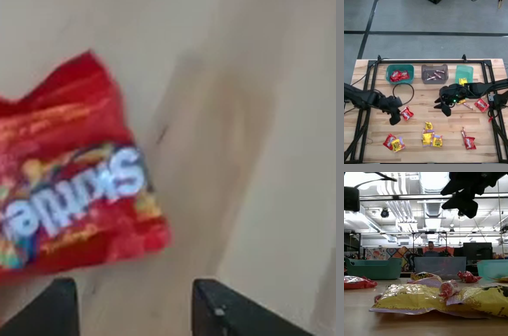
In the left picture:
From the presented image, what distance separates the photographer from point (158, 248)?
7.26 inches

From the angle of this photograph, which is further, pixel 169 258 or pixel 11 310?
pixel 169 258

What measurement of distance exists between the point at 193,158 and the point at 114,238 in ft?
0.155

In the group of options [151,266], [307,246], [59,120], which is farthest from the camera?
[307,246]

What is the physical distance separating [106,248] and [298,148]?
0.092 meters

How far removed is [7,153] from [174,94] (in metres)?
0.070

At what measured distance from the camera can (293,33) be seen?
233mm

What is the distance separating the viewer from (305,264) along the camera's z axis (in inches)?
8.74

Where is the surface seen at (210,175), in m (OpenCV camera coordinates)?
(0.015, 0.003, 0.210)

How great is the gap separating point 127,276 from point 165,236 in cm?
2.1

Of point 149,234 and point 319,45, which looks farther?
point 319,45

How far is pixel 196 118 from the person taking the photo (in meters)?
0.211

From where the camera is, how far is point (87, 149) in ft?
0.577

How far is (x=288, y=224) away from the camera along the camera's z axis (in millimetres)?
221

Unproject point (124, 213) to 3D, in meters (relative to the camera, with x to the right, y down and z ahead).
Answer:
(-0.015, 0.015, 0.179)

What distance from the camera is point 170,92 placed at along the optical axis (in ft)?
0.681

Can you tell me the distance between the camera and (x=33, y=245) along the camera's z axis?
16.1 centimetres

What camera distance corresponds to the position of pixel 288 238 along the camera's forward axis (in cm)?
22.0

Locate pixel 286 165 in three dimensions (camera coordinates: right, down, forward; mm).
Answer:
(44, -1, 224)

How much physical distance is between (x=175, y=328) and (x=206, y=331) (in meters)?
0.106

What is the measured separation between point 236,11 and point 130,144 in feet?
0.247

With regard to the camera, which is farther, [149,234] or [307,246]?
[307,246]

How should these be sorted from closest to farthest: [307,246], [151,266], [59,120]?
[59,120], [151,266], [307,246]
